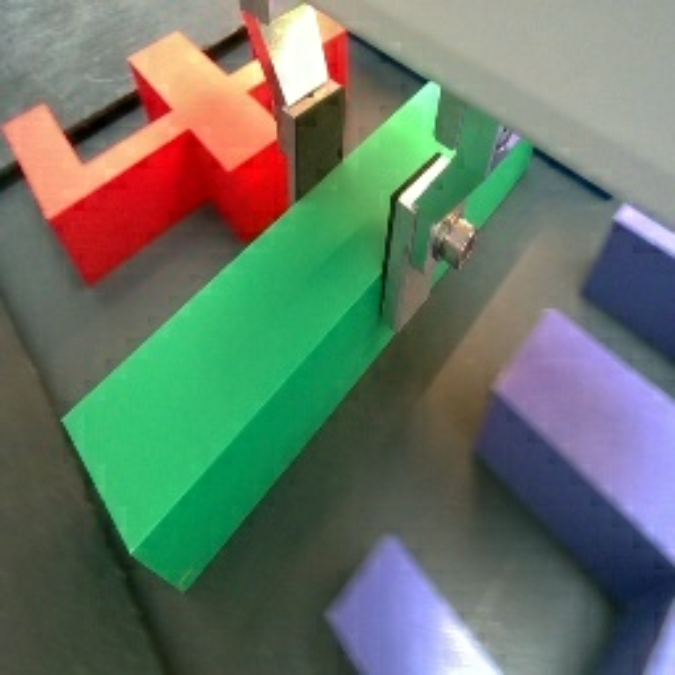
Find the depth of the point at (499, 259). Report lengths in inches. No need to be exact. 7 inches
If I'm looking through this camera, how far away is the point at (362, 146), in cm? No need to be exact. 15 centimetres
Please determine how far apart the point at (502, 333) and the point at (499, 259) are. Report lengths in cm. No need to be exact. 3 centimetres
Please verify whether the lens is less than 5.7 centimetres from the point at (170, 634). No
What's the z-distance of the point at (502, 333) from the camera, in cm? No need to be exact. 16 centimetres
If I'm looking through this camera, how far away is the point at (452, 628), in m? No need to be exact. 0.09 metres
